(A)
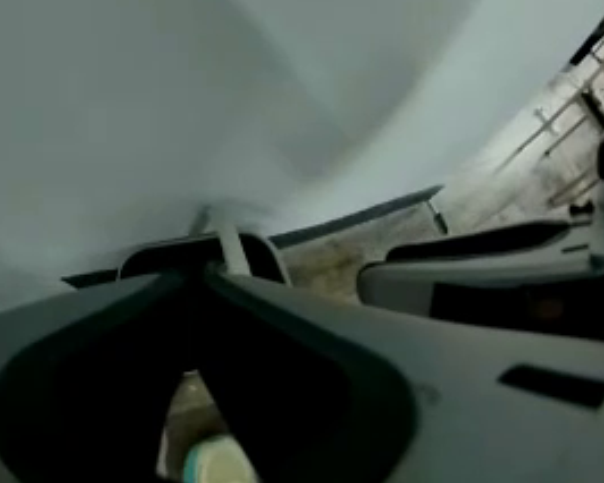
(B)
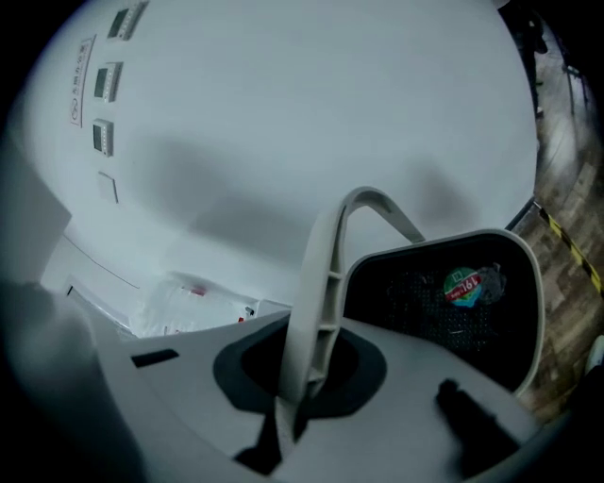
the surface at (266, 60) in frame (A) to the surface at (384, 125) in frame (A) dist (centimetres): 24.9
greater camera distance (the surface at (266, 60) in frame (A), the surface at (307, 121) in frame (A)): surface at (307, 121) in frame (A)
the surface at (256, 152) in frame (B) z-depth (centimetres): 20.8
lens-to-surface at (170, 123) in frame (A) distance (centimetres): 23.0
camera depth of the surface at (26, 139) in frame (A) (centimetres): 17.3
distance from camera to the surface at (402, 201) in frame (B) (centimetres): 26.9
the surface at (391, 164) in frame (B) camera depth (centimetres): 21.8
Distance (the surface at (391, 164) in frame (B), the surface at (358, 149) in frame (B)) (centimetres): 7.2
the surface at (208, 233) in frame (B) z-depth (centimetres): 32.0
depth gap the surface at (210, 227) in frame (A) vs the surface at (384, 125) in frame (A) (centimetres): 7.6
